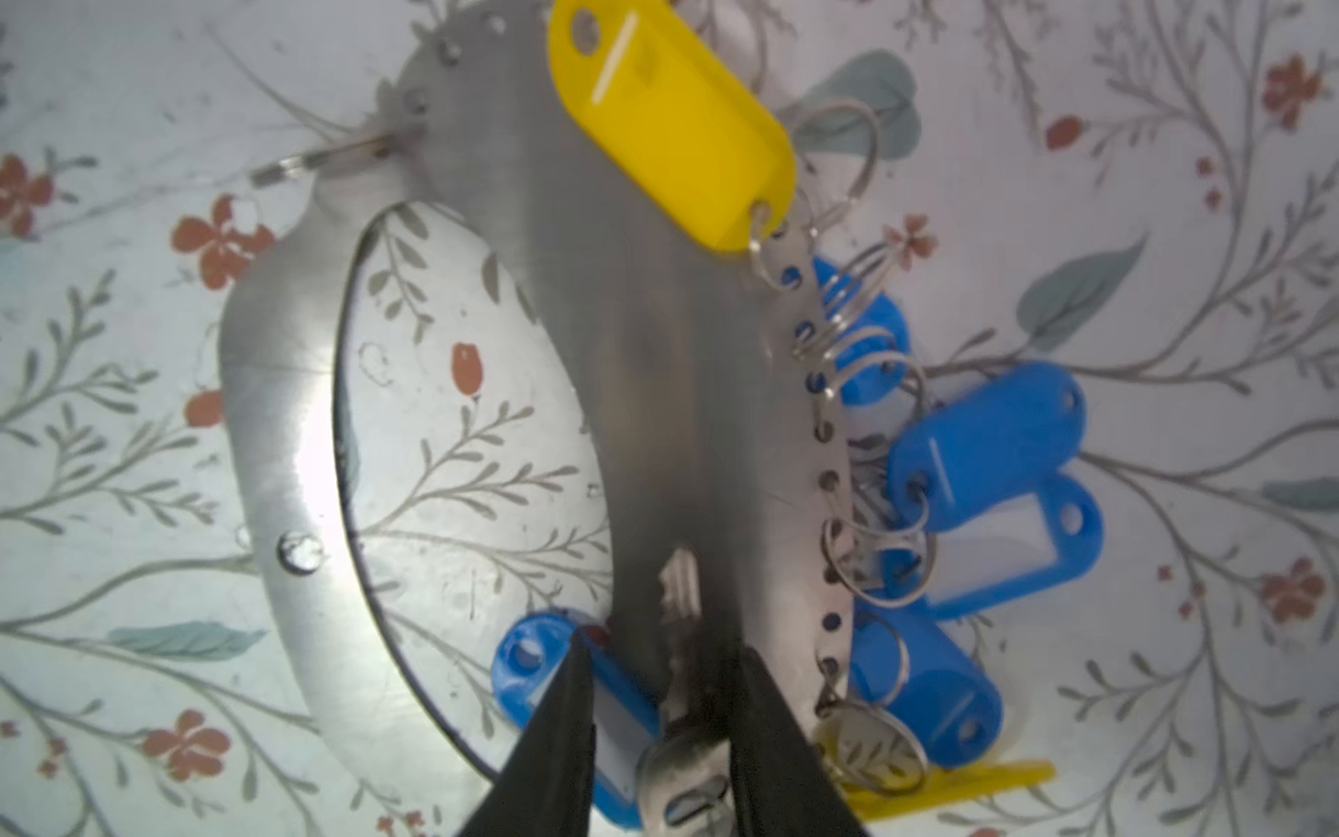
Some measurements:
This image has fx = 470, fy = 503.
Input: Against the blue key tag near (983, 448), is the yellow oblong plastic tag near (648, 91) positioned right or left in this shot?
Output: Left.
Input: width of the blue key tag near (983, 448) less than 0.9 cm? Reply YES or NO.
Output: NO.
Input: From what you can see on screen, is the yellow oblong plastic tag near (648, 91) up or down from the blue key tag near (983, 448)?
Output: Up.
